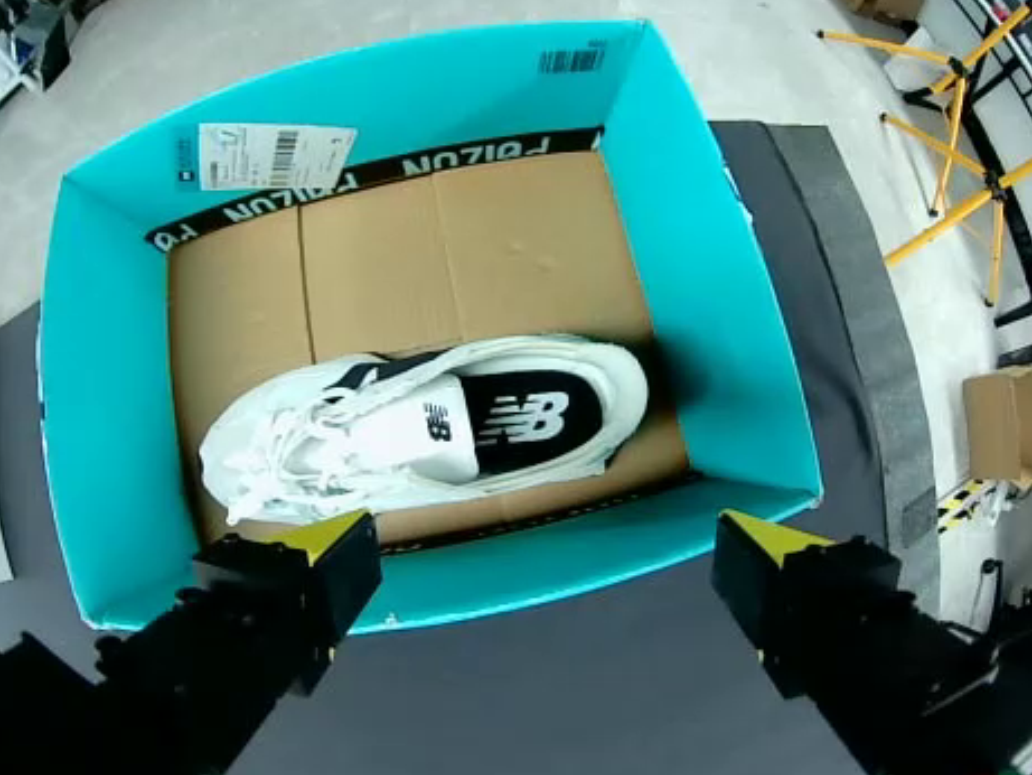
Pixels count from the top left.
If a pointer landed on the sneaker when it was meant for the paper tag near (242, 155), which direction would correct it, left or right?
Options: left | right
left
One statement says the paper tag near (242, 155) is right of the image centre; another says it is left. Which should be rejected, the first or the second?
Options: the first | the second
the first
